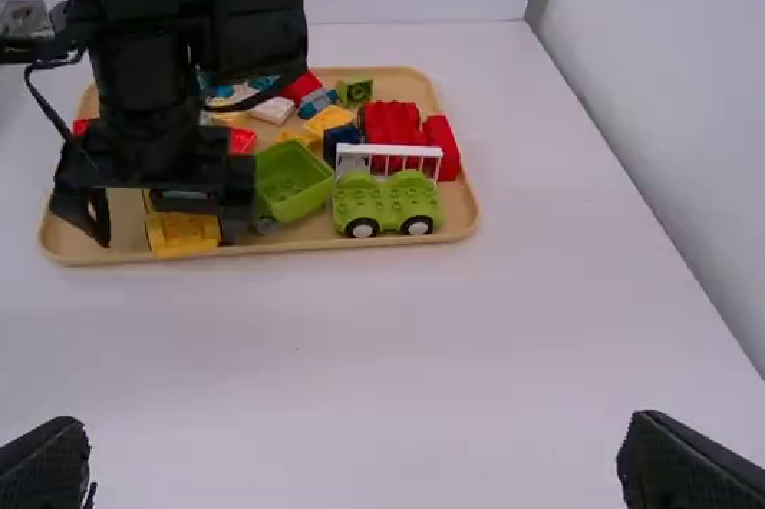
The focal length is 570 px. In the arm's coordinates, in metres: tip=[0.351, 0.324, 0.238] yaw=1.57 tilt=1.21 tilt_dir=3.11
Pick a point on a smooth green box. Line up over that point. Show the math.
Smooth green box: pixel (293, 181)
Spot straight below the gripper: below the picture
Gap right in the picture ≈ -0.041 m
Gap up in the picture ≈ 0.341 m
Picture right, in the arm's axes = (cos(yaw), sin(yaw)) = (cos(1.57), sin(1.57)) = (0.001, 1.000)
Picture up, in the arm's axes = (-sin(yaw), cos(yaw)) = (-1.000, 0.001)
Move = gap right · picture right + gap up · picture up = -0.041 · (0.001, 1.000) + 0.341 · (-1.000, 0.001) = (-0.341, -0.041) m
Goal = tip + move = (0.351, 0.324) + (-0.341, -0.041) = (0.010, 0.283) m
Length of the move = √((-0.341)² + (-0.041)²) = 0.343 m
Already lined up (within 0.02 m)? 0.343 ≥ 0.02, so no
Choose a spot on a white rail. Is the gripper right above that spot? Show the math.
White rail: pixel (389, 151)
Spot straight below the gripper: below the picture
Gap right in the picture ≈ 0.044 m
Gap up in the picture ≈ 0.368 m
Picture right, in the arm's axes = (cos(yaw), sin(yaw)) = (cos(1.57), sin(1.57)) = (0.001, 1.000)
Picture up, in the arm's axes = (-sin(yaw), cos(yaw)) = (-1.000, 0.001)
Move = gap right · picture right + gap up · picture up = 0.044 · (0.001, 1.000) + 0.368 · (-1.000, 0.001) = (-0.368, 0.044) m
Goal = tip + move = (0.351, 0.324) + (-0.368, 0.044) = (-0.017, 0.368) m
Length of the move = √((-0.368)² + 0.044²) = 0.371 m
Lined up (within 0.02 m)? 0.371 ≥ 0.02, so no
